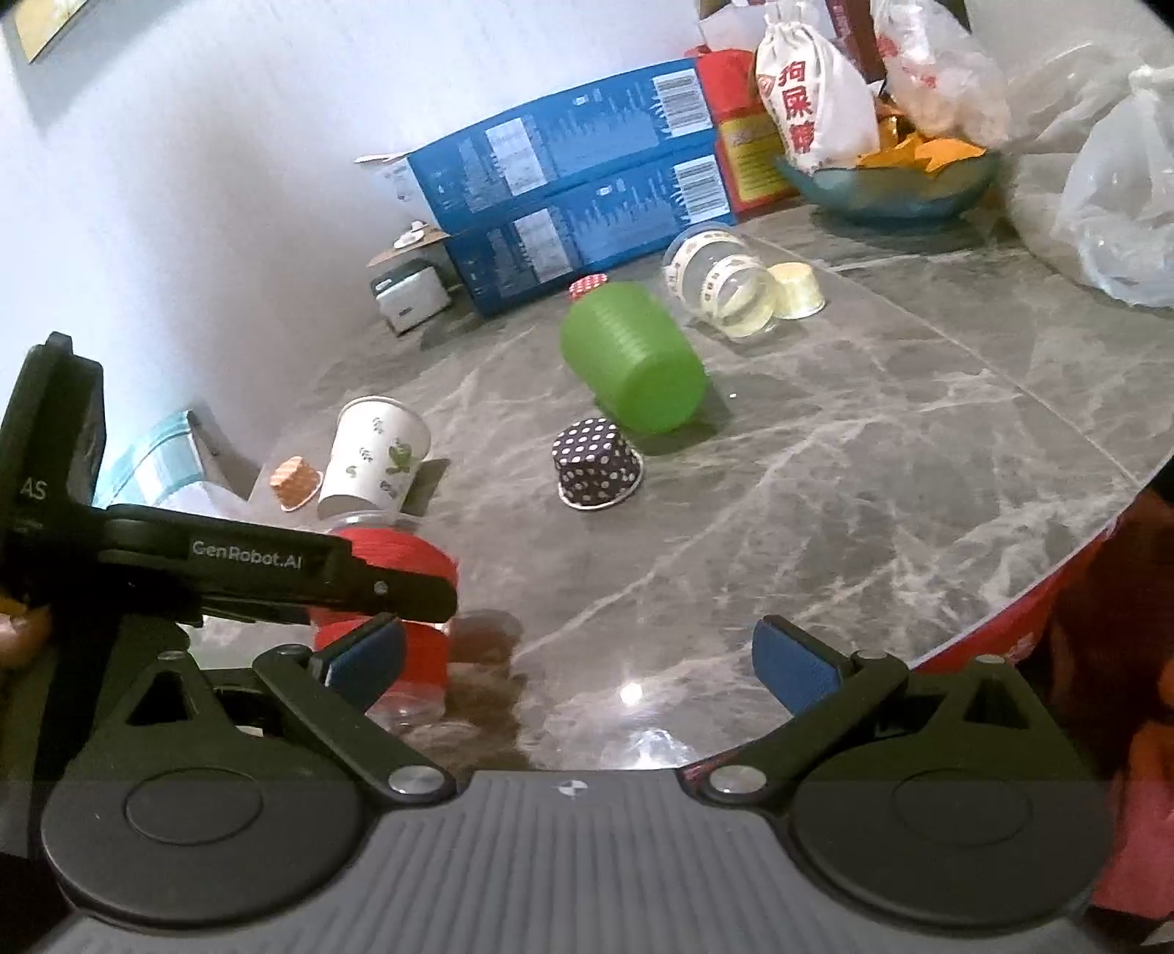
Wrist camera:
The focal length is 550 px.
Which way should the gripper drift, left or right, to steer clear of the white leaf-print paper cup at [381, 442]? right
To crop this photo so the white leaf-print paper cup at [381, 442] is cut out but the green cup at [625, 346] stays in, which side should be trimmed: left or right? left
